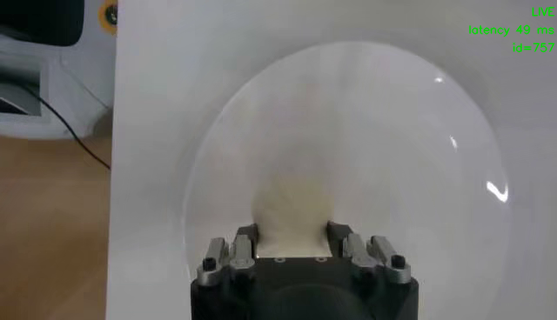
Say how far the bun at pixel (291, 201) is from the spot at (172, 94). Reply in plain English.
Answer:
My estimate is 5.4 in.
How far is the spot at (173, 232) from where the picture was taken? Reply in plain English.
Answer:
Looks like 9.6 in.
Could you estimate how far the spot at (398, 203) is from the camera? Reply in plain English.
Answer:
I'd say 11.0 in.
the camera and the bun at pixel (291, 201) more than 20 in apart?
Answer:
nope
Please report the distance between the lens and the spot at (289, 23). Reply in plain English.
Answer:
The spot at (289, 23) sits about 10.3 in away.
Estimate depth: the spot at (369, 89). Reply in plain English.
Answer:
That's 10.2 in.
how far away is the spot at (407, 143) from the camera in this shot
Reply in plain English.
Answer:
Its depth is about 10.9 in.
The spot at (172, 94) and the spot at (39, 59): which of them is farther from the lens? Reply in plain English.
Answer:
Looks like the spot at (39, 59).
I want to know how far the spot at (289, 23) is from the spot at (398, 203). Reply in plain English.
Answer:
I'd say 7.8 in.
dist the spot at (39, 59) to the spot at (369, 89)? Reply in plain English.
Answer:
Estimated: 30.9 in.
